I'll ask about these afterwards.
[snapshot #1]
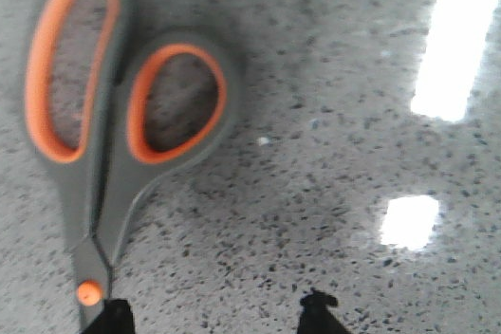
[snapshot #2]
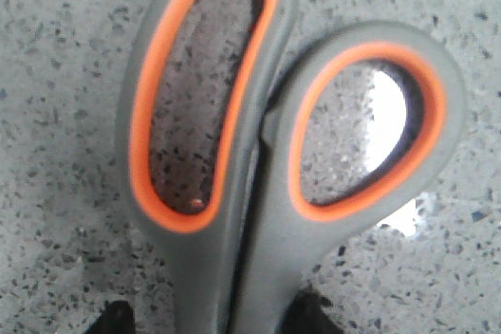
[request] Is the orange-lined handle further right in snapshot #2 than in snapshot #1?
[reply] yes
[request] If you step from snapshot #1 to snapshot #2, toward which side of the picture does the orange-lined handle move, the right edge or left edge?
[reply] right edge
